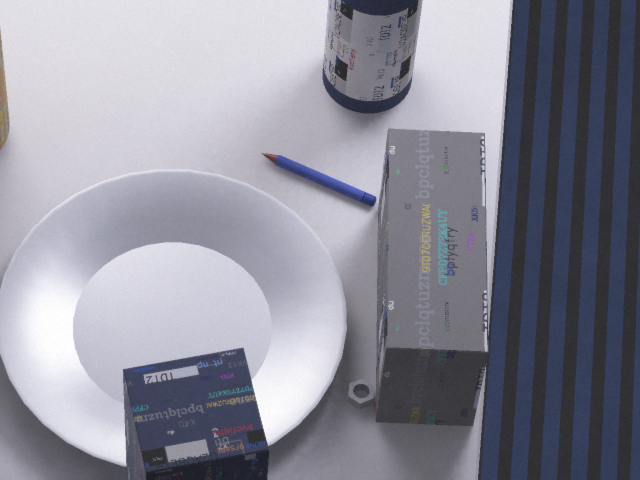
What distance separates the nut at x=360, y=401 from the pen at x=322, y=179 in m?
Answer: 0.17
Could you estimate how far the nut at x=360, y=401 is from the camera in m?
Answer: 1.62
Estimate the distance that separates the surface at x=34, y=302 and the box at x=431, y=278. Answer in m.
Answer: 0.27
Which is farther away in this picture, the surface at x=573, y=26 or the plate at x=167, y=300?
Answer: surface at x=573, y=26
